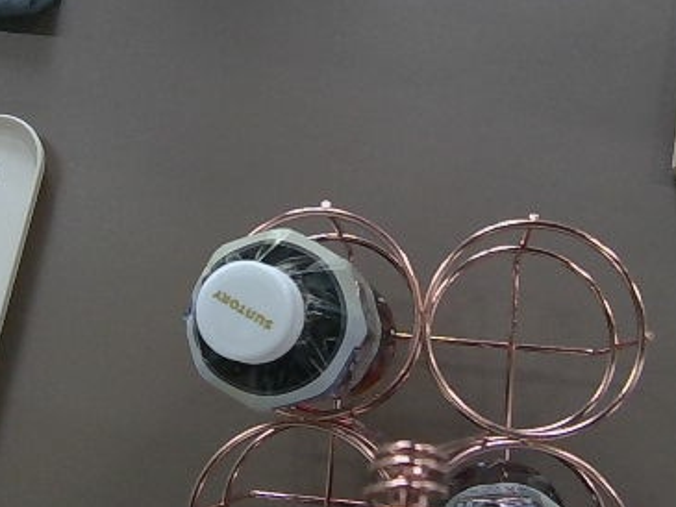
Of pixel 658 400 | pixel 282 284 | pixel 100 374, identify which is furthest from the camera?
pixel 100 374

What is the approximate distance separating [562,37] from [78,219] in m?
0.318

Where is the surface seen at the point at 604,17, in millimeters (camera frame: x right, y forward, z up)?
(164, 528, 145)

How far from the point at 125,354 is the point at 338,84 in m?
0.209

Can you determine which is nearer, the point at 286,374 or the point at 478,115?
the point at 286,374

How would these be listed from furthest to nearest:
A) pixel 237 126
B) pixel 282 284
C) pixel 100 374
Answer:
1. pixel 237 126
2. pixel 100 374
3. pixel 282 284

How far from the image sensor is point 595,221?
49.5 cm

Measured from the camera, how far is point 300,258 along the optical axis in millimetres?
322

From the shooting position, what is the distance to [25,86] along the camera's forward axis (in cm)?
56.0

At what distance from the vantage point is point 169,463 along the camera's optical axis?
0.485m

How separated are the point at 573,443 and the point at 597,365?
44mm

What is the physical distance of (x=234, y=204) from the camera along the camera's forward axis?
52.3 centimetres

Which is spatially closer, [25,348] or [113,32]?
[25,348]

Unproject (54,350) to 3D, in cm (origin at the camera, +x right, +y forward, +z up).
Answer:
(-16.8, 51.0, -5.8)

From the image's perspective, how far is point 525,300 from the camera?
1.598ft

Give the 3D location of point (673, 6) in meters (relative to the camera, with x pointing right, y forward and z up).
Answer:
(0.204, 0.524, 0.151)

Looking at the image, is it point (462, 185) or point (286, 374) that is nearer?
point (286, 374)

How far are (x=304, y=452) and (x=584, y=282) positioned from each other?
18.2 centimetres

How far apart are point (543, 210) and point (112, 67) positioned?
0.289 meters

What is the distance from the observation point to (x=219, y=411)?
49.0 centimetres

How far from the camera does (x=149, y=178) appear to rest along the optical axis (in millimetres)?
533

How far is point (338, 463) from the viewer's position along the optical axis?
0.475m

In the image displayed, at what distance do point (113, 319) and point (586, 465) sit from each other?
0.910ft
